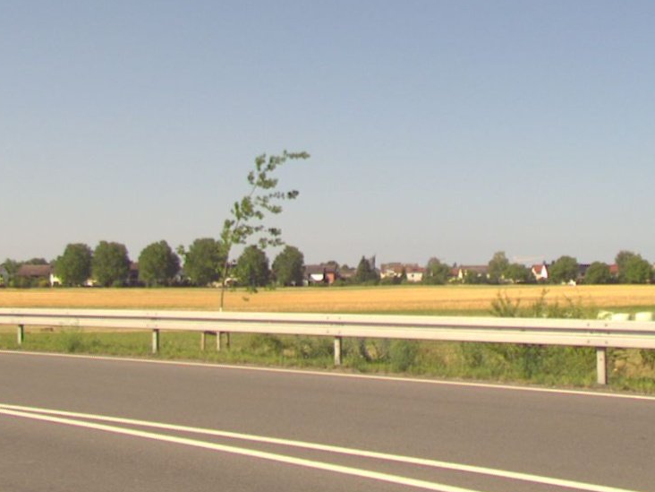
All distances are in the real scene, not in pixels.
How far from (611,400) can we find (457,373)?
9.33 feet

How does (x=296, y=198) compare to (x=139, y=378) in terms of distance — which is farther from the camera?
(x=296, y=198)

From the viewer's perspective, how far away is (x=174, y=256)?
20292mm

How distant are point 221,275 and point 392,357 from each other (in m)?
8.10

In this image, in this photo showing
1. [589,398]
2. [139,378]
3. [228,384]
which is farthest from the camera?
[139,378]

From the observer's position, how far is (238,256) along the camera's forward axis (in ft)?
67.5

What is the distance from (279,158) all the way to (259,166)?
52 cm

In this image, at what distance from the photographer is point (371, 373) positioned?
40.3 ft

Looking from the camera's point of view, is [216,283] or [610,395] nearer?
[610,395]

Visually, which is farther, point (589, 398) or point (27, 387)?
point (27, 387)

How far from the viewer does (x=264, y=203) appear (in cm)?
2056

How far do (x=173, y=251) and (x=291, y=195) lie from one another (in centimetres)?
297

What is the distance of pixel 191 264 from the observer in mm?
20732

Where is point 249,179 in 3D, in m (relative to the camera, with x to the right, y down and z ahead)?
(-1.79, -1.49, 20.58)

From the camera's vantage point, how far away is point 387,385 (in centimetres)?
1089

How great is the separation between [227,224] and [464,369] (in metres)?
9.27

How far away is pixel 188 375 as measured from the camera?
41.5ft

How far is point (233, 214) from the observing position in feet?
67.0

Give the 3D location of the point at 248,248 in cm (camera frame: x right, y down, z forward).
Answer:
(-181, 7, 2081)

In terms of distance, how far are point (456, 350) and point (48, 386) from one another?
5609 mm

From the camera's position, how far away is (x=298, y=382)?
11.3m

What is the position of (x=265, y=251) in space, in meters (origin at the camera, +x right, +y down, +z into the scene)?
(-1.43, 0.12, 20.81)

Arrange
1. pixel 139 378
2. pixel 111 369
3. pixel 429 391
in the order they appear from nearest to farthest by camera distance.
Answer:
pixel 429 391 < pixel 139 378 < pixel 111 369
